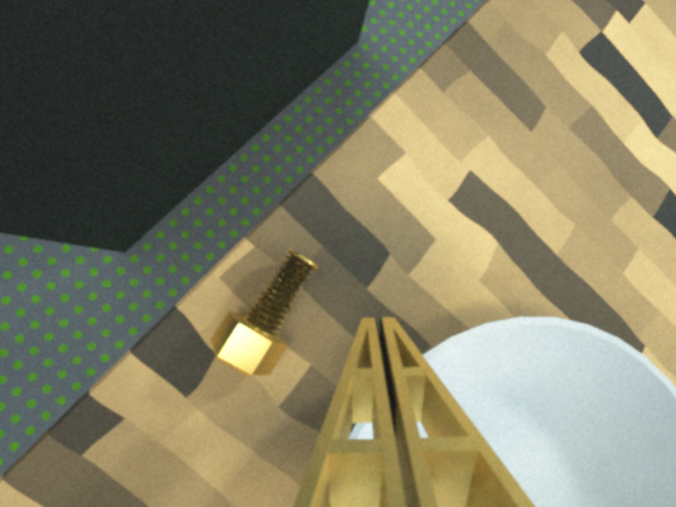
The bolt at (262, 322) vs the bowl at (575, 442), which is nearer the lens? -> The bolt
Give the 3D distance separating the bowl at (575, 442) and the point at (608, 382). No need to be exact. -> Roughly 38 mm
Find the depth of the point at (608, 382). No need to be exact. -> Roughly 146 mm
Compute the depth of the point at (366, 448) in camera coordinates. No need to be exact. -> Roughly 61 mm
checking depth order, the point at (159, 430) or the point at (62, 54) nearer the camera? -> The point at (159, 430)
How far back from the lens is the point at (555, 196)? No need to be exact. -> Roughly 176 mm
